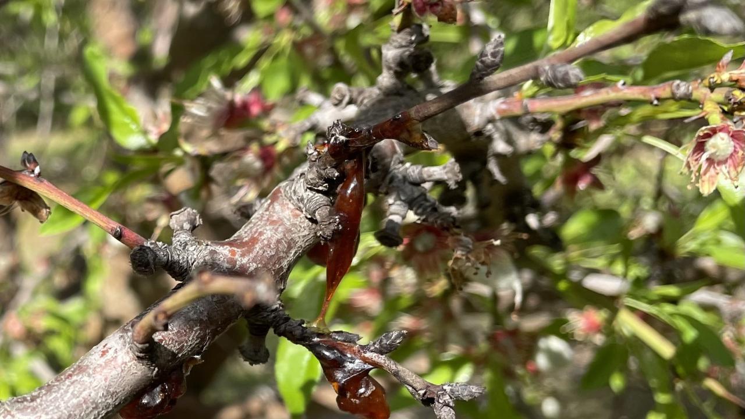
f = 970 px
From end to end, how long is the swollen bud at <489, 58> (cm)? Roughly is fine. 1cm
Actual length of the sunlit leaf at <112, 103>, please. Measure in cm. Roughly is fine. 4cm
